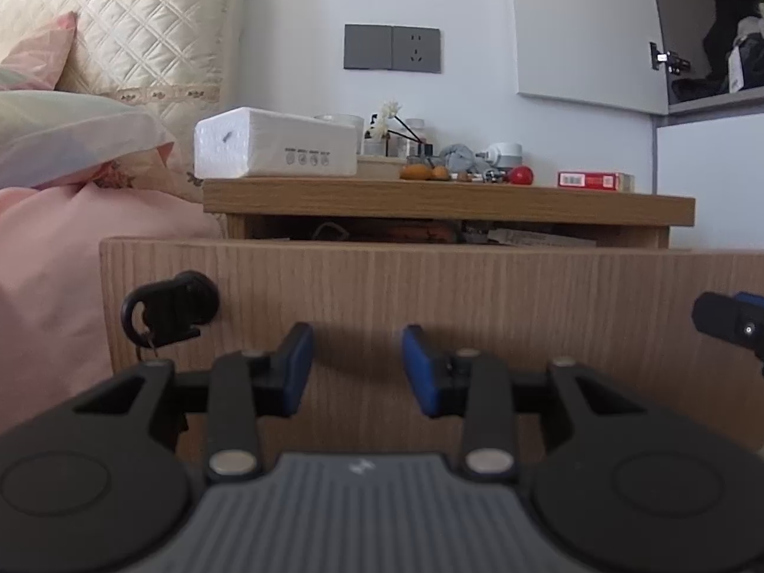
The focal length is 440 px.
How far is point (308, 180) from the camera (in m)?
0.295
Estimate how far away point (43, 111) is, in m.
0.320
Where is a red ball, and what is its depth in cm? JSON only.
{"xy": [523, 170], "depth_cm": 52.6}
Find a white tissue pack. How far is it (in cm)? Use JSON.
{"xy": [245, 141], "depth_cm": 33.3}
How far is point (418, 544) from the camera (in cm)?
4.3
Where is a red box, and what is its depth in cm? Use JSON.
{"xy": [608, 178], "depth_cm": 43.0}
